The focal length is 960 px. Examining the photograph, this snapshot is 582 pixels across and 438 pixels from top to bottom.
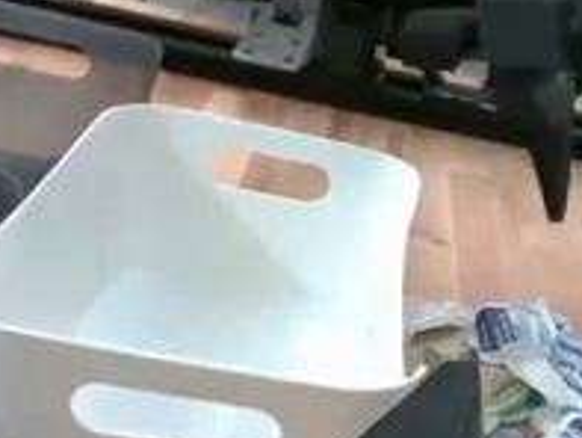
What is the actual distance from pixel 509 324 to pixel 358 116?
1.015 feet

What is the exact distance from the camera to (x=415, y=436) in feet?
0.275

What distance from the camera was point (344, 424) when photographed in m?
0.276

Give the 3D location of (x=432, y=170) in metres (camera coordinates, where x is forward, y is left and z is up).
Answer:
(0.686, -0.103, 0.035)

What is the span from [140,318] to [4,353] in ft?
0.518

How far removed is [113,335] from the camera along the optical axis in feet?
1.401

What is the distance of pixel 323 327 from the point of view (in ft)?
1.460

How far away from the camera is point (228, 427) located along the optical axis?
1.013 feet

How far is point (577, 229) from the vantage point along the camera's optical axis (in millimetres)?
634

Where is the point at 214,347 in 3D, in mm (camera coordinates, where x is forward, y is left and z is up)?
(431, 31, -56)

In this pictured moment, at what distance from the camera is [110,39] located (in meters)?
0.552

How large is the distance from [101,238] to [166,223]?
1.14 inches

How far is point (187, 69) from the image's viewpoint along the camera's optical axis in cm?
76.9

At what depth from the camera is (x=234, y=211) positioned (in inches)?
17.71

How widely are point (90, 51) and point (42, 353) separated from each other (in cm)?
30.8

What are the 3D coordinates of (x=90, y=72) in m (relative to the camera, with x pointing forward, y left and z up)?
(0.562, 0.105, 0.080)

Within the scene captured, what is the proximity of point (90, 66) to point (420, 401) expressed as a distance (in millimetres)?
493
